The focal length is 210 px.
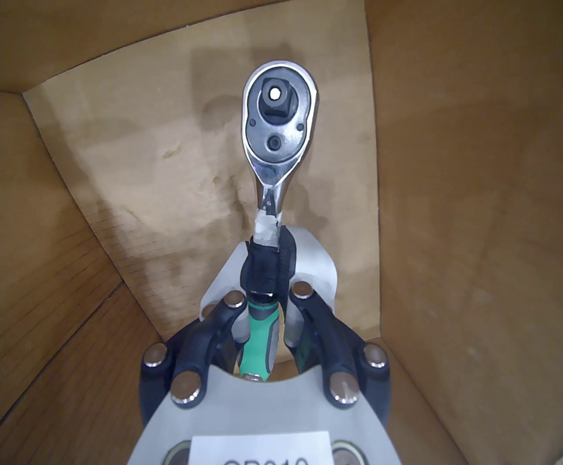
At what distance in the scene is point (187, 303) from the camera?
0.189 meters

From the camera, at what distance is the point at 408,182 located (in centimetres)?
12.7

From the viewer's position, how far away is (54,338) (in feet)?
0.359

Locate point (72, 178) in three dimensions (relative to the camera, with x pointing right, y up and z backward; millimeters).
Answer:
(-140, 38, -138)

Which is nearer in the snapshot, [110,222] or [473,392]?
[473,392]

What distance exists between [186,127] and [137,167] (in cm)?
4.4

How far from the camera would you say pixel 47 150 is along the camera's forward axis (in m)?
0.129

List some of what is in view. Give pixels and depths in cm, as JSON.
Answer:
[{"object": "ratchet wrench", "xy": [277, 127], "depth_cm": 8.8}, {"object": "box walls", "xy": [461, 175], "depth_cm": 9.0}, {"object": "bare brown box floor", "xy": [175, 175], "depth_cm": 14.8}]

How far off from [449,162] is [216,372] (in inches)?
5.00

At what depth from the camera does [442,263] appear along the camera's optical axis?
0.116m

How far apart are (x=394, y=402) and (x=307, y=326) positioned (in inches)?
6.89

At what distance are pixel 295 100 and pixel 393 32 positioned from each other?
3.25 inches

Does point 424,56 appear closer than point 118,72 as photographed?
Yes

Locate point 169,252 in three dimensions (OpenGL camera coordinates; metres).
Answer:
(-0.085, -0.015, -0.169)

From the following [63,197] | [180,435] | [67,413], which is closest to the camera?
[180,435]

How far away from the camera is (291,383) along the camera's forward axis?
0.059m

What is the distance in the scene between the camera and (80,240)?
143 mm

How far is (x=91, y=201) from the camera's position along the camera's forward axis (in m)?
0.146
